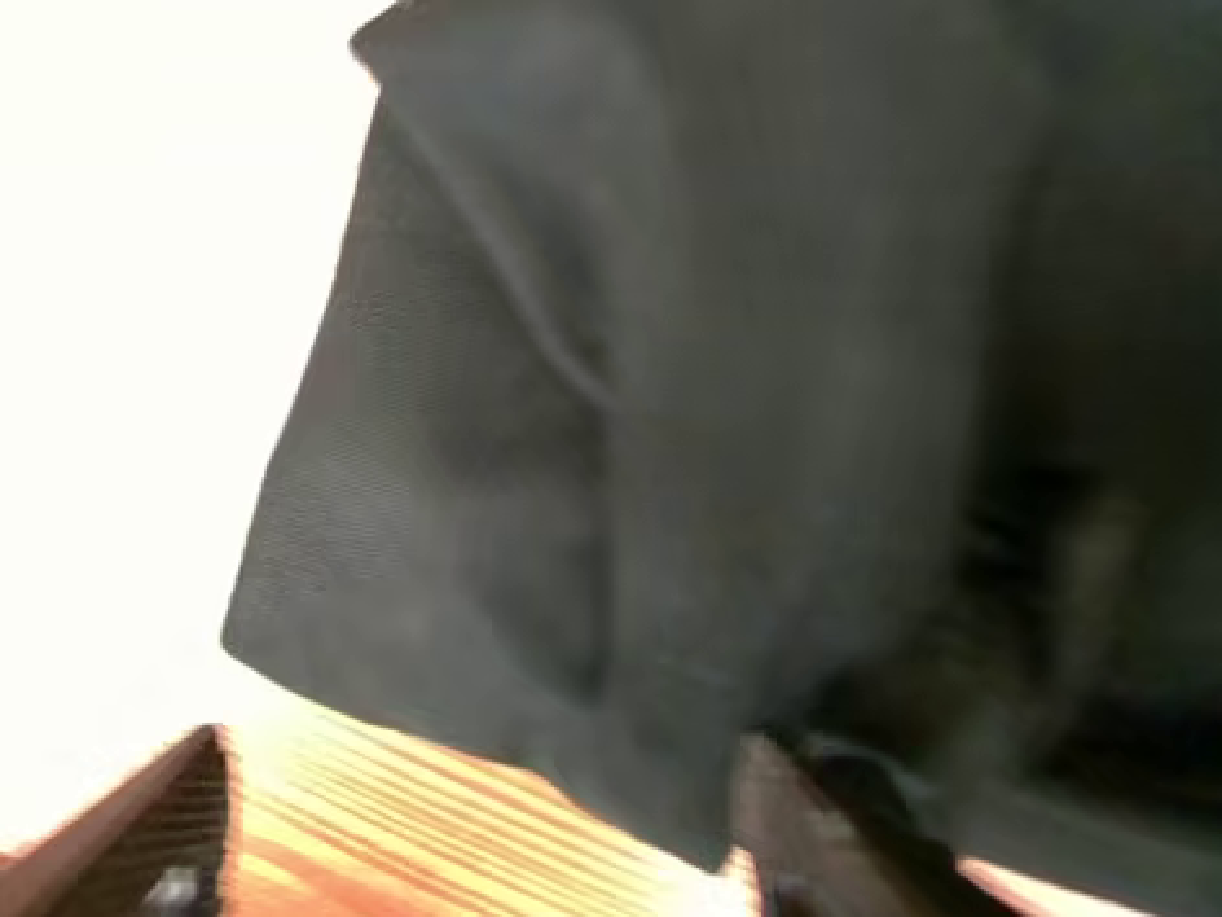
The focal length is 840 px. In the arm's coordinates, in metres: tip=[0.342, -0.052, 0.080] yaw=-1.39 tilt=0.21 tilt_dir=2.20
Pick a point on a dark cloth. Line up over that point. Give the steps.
Dark cloth: pixel (798, 441)
Where the gripper would land: (565, 454)
Error right in the picture ~ 0.039 m
Error up in the picture ~ 0.009 m
Picture right, in the arm's axes = (cos(yaw), sin(yaw)) = (cos(-1.39), sin(-1.39)) = (0.180, -0.984)
Picture up, in the arm's axes = (-sin(yaw), cos(yaw)) = (0.984, 0.180)
Move = error right * picture right + error up * picture up = 0.039 * (0.180, -0.984) + 0.009 * (0.984, 0.180) = (0.016, -0.037) m
Goal = tip + move = (0.342, -0.052) + (0.016, -0.037) = (0.358, -0.089) m
Distance to move = sqrt(0.016**2 + (-0.037)**2) = 0.040 m
Lined up before the move (within 0.02 m)? 0.040 >= 0.02, so no
